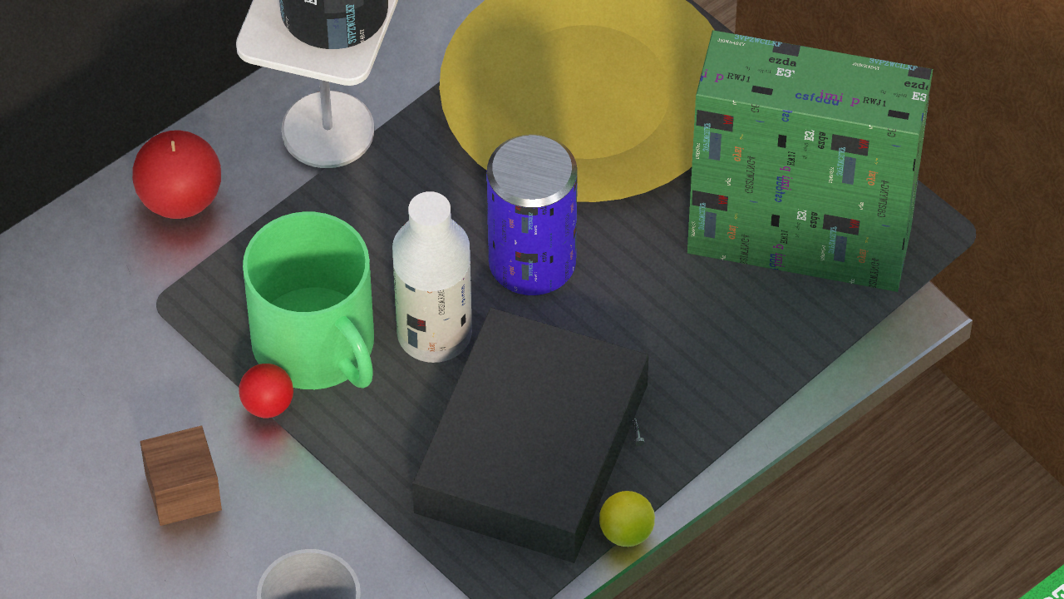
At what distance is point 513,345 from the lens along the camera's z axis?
2.846 meters

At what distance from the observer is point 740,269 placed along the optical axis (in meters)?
2.936

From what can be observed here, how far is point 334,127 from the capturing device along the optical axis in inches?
118.14

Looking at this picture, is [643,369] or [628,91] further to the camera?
[628,91]

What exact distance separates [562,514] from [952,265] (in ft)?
2.669

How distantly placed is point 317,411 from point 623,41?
411 millimetres

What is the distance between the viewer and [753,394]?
2.872m

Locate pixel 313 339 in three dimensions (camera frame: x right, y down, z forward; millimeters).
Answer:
(-158, 29, 2822)

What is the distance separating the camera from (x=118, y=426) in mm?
2861

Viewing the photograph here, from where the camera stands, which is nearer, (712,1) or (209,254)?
(209,254)

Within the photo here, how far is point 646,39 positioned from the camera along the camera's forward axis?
3052 millimetres

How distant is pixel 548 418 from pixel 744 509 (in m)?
0.744

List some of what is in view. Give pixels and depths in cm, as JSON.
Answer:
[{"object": "cube", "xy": [180, 475], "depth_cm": 278.3}, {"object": "plate", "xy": [581, 86], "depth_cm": 302.8}]

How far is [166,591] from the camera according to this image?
9.128 ft

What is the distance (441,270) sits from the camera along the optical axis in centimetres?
279.6

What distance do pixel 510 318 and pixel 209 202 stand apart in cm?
25.9

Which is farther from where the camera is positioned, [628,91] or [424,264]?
[628,91]

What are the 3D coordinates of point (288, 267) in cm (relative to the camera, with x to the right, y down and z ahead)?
(-18.1, -2.4, 289.3)
